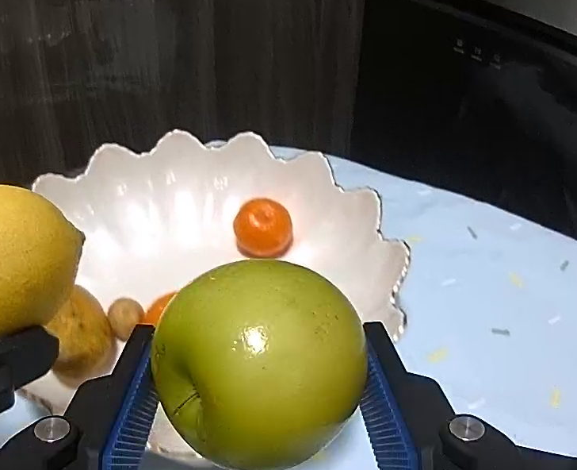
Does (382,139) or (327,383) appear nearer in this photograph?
(327,383)

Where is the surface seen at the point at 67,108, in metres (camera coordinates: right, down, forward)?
(-0.257, -0.146, 0.515)

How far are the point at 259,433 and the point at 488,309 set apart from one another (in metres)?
0.317

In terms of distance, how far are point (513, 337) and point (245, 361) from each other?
0.312m

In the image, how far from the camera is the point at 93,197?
0.372 m

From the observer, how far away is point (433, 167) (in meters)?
0.657

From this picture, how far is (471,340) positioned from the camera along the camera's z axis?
1.101ft

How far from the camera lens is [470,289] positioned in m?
0.373

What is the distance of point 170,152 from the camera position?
40.0 centimetres

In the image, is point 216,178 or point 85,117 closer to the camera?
point 216,178

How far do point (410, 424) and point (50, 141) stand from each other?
55.7 cm

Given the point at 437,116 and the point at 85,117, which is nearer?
the point at 85,117

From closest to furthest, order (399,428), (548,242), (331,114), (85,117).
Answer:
1. (399,428)
2. (548,242)
3. (85,117)
4. (331,114)

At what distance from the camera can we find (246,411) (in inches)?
3.35

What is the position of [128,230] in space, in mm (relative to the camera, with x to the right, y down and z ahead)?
(-131, -3, 384)

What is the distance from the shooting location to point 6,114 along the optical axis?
471 mm

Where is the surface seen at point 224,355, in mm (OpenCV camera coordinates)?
(-12, 22, 88)

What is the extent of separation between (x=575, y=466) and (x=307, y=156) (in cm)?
34.1

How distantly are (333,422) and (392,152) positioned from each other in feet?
2.164

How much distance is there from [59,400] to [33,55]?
1.275ft

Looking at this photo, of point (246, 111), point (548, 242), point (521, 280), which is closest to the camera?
point (521, 280)

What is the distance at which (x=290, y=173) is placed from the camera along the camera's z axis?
0.396 m

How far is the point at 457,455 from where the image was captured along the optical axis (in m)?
0.073
